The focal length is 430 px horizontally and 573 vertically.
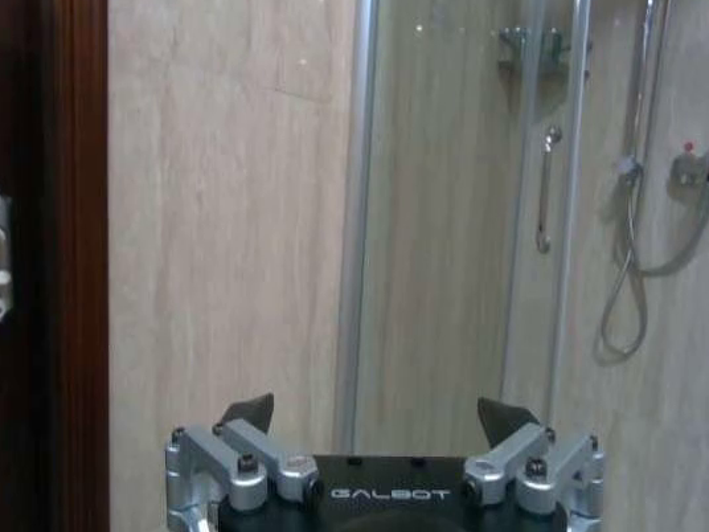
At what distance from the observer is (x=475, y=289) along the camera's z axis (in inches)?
30.92

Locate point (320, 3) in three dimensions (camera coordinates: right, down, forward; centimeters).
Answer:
(-6.9, -40.2, 87.4)

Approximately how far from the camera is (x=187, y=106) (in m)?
0.711

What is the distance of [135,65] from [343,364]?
1.954ft

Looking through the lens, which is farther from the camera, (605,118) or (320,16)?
(605,118)

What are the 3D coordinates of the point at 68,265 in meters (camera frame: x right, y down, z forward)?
(-0.402, -0.001, 0.598)

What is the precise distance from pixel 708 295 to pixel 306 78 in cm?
116.7

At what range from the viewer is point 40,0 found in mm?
589

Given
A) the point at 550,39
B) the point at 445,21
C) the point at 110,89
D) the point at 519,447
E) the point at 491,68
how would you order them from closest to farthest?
the point at 519,447 < the point at 110,89 < the point at 550,39 < the point at 491,68 < the point at 445,21

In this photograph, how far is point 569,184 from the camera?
0.704 metres

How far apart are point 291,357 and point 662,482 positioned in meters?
1.117

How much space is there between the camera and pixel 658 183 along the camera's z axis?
1.256 meters

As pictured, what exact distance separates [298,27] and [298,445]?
0.651 meters

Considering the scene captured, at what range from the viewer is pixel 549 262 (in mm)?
717

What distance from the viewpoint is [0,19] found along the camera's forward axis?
609 millimetres

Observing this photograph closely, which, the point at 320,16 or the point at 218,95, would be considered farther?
the point at 320,16

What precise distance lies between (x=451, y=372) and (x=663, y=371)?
822 mm

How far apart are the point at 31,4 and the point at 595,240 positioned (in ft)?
4.772

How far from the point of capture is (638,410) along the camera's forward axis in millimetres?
1266

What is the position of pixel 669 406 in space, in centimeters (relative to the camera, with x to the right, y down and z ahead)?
(90.3, 30.3, 121.8)

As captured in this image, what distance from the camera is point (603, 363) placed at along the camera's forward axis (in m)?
1.329

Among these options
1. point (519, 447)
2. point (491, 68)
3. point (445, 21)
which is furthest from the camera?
point (445, 21)

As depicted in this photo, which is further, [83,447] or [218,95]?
[218,95]
